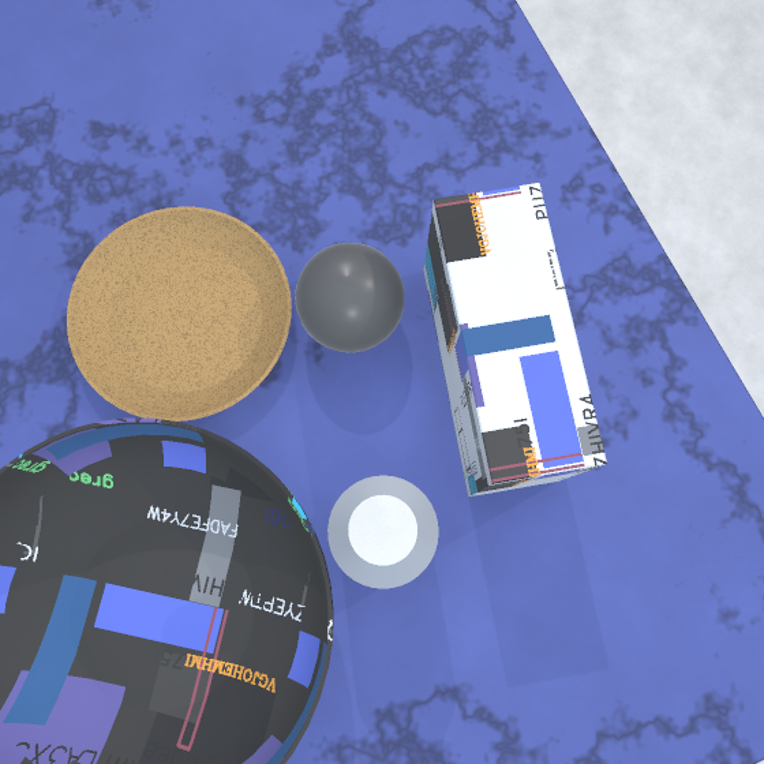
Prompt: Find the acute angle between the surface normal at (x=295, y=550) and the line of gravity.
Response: 46°

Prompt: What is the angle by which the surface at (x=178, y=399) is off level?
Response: 33°

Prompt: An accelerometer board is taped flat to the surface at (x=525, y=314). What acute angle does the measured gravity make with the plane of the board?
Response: 90°

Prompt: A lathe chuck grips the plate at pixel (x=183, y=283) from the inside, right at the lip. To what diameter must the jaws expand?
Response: 13.2 centimetres

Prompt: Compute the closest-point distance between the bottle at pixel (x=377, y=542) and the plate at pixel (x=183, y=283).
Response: 8.7 centimetres

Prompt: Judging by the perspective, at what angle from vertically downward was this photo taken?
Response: 12°

